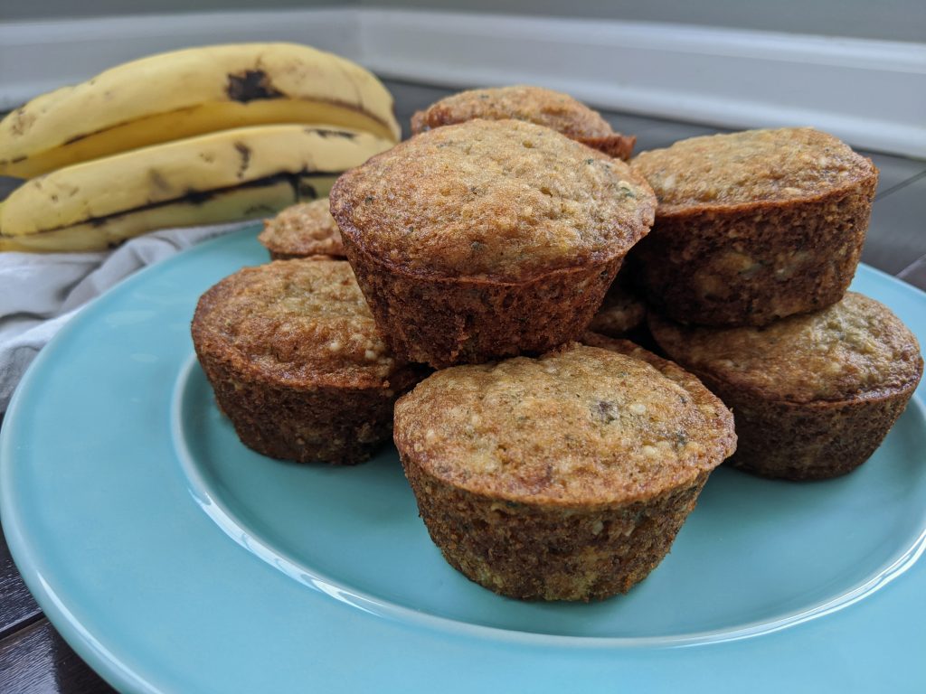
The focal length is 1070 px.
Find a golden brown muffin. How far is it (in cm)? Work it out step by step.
Position in the image: (562, 466)
Endpoints: (411, 483), (733, 447)
Apparent size = sqrt((733 - 411)**2 + (483 - 447)**2) = 324 px
Real size ~ 6.8 cm
Distance = focal length * real size / apparent size = 1070 * 6.8 / 324 = 22.5 cm
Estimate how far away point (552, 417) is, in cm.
22.4
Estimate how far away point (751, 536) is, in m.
0.25
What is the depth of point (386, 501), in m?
0.26
